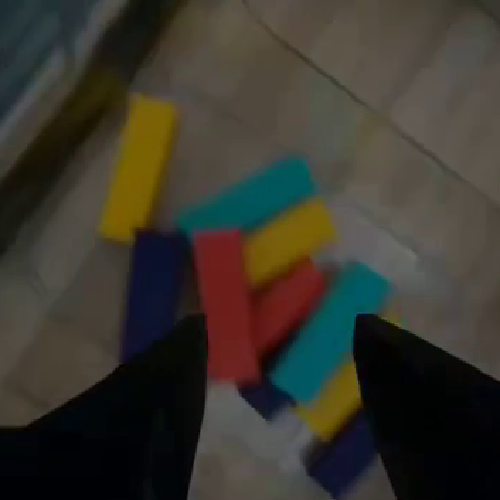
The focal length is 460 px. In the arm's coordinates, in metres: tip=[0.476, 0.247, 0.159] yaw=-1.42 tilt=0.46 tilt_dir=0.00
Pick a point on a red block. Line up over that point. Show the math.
Red block: at (234, 367)
Spot straight below the gripper: (250, 323)
Gap right in the image ≈ -0.008 m
Gap up in the image ≈ -0.022 m
Image right, in the arm's axes = (cos(yaw), sin(yaw)) = (cos(-1.42), sin(-1.42)) = (0.150, -0.989)
Image up, in the arm's axes = (-sin(yaw), cos(yaw)) = (0.989, 0.150)
Move = gap right · image right + gap up · image up = -0.008 · (0.150, -0.989) + (-0.022) · (0.989, 0.150) = (-0.023, 0.005) m
New position = tip + move = (0.476, 0.247) + (-0.023, 0.005) = (0.453, 0.252) m
Length of the move = √((-0.023)² + 0.005²) = 0.024 m
Lined up to begin with (within 0.02 m)? 0.024 ≥ 0.02, so no
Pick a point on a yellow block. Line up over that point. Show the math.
Yellow block: at (149, 129)
Spot straight below the gripper: (250, 323)
Gap right in the image ≈ -0.051 m
Gap up in the image ≈ 0.098 m
Image right, in the arm's axes = (cos(yaw), sin(yaw)) = (cos(-1.42), sin(-1.42)) = (0.150, -0.989)
Image up, in the arm's axes = (-sin(yaw), cos(yaw)) = (0.989, 0.150)
Move = gap right · image right + gap up · image up = -0.051 · (0.150, -0.989) + 0.098 · (0.989, 0.150) = (0.089, 0.065) m
New position = tip + move = (0.476, 0.247) + (0.089, 0.065) = (0.565, 0.312) m
Length of the move = √(0.089² + 0.065²) = 0.110 m
Lined up to begin with (within 0.02 m)? 0.110 ≥ 0.02, so no
